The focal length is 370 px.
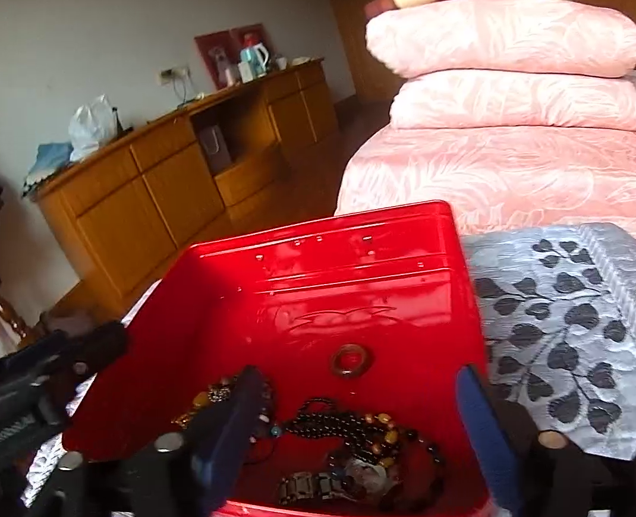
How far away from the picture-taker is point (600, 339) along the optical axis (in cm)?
19.0

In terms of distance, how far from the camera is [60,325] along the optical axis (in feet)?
4.407

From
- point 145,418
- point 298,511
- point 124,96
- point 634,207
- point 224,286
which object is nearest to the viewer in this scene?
point 298,511

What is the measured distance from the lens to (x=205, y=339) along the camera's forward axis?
1.083 feet

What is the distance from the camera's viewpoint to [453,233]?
242mm

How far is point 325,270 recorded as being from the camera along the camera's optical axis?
0.331 m

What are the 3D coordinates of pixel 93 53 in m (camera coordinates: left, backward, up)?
(1.333, -1.573, 1.184)

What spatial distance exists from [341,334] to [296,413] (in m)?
0.077

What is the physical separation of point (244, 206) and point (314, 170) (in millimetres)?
536

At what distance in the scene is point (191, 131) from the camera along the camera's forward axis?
172.5cm

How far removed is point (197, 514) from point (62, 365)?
0.098 metres

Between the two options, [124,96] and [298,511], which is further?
[124,96]

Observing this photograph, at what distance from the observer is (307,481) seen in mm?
177

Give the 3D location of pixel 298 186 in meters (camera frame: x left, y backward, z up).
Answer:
(0.122, -2.146, 0.428)

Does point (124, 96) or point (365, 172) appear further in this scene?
point (124, 96)

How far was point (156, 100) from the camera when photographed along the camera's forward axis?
199.1cm

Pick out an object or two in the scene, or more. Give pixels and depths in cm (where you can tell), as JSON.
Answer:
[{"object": "black bead strand", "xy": [360, 425]}, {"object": "quilted cover", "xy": [597, 345], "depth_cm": 18.7}, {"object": "metal watch", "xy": [342, 482], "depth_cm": 17.2}, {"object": "small ring", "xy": [353, 361]}]

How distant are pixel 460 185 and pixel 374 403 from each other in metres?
0.525
